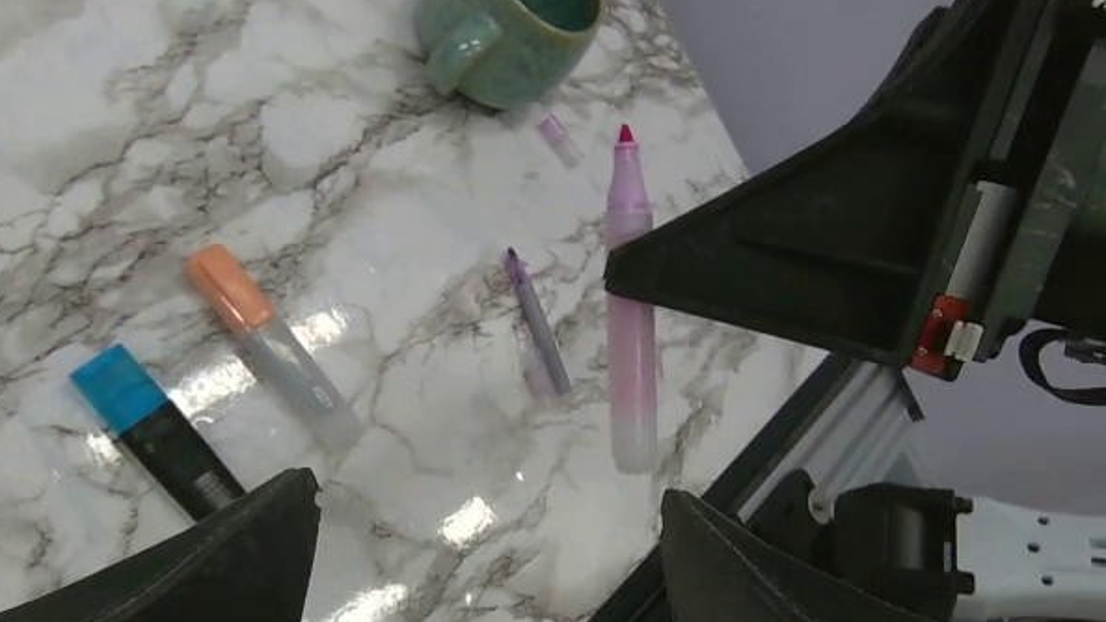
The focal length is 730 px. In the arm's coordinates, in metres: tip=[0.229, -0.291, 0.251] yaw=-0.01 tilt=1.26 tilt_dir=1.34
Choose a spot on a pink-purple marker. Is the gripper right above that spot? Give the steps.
Pink-purple marker: at (628, 207)
Spot straight below the gripper: (216, 590)
Offset right in the picture ≈ 0.055 m
Offset up in the picture ≈ 0.097 m
Picture right, in the arm's axes = (cos(yaw), sin(yaw)) = (cos(-0.01), sin(-0.01)) = (1.000, -0.010)
Picture up, in the arm's axes = (-sin(yaw), cos(yaw)) = (0.010, 1.000)
Move = offset right · picture right + offset up · picture up = 0.055 · (1.000, -0.010) + 0.097 · (0.010, 1.000) = (0.056, 0.096) m
Target = tip + move = (0.229, -0.291) + (0.056, 0.096) = (0.285, -0.195) m
Distance to move = √(0.056² + 0.096²) = 0.111 m
Lined up (within 0.02 m)? 0.111 ≥ 0.02, so no
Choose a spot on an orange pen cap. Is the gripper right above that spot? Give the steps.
Orange pen cap: at (215, 269)
Spot straight below the gripper: (216, 590)
Offset right in the picture ≈ -0.022 m
Offset up in the picture ≈ 0.146 m
Picture right, in the arm's axes = (cos(yaw), sin(yaw)) = (cos(-0.01), sin(-0.01)) = (1.000, -0.010)
Picture up, in the arm's axes = (-sin(yaw), cos(yaw)) = (0.010, 1.000)
Move = offset right · picture right + offset up · picture up = -0.022 · (1.000, -0.010) + 0.146 · (0.010, 1.000) = (-0.021, 0.146) m
Target = tip + move = (0.229, -0.291) + (-0.021, 0.146) = (0.208, -0.145) m
Distance to move = √((-0.021)² + 0.146²) = 0.148 m
Lined up (within 0.02 m)? 0.148 ≥ 0.02, so no
